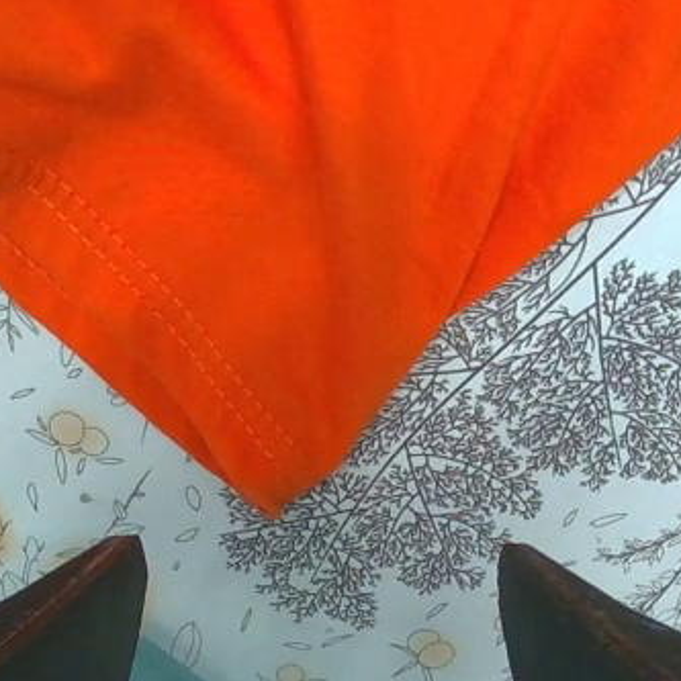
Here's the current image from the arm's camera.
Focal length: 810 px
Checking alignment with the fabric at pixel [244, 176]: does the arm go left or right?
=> left
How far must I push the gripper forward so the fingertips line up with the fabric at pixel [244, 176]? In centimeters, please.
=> roughly 7.6 cm
